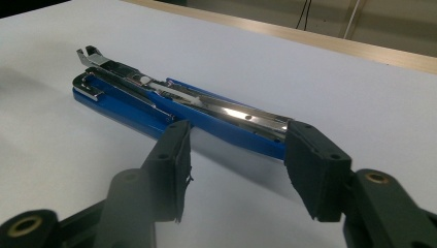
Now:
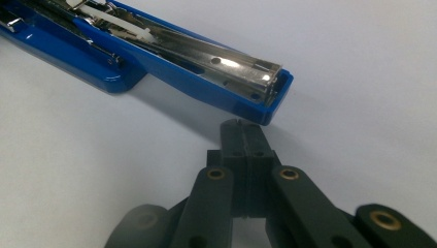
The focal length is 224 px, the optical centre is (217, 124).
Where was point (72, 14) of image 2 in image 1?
[144, 89]
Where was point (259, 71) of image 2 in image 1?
[279, 123]
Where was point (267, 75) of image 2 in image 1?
[285, 126]
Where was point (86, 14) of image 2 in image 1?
[153, 88]
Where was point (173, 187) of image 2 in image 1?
[218, 211]
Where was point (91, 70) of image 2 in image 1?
[152, 126]
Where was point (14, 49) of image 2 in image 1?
[93, 112]
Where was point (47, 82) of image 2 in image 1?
[118, 135]
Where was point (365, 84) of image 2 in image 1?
[359, 132]
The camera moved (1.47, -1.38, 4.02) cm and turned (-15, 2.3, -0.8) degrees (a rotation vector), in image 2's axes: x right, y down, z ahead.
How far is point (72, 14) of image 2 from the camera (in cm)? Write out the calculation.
Match in image 1: (144, 89)
Lens distortion: small
Without the rotation = (144, 89) rotated by (15, -2.3, 0.8) degrees = (128, 23)
Disparity in x = 128 - 72 = 56 px
Pixels from centre = 128 - 217 = -89 px
Depth = (focal length * move right - pixels from centre * move ahead) / disparity = (224 * 1.47 - (-89) * 4.02) / 56 = (329.28 - (-357.78)) / 56 = 687.06 / 56 = 12.3 cm
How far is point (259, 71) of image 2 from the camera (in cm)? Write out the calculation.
Match in image 1: (279, 123)
Lens distortion: small
Without the rotation = (279, 123) rotated by (15, -2.3, 0.8) degrees = (272, 64)
Disparity in x = 272 - 259 = 13 px
Pixels from centre = 272 - 217 = 55 px
Depth = (focal length * move right - pixels from centre * move ahead) / disparity = (224 * 1.47 - 55 * 4.02) / 13 = (329.28 - 221.1) / 13 = 108.18 / 13 = 8.3 cm
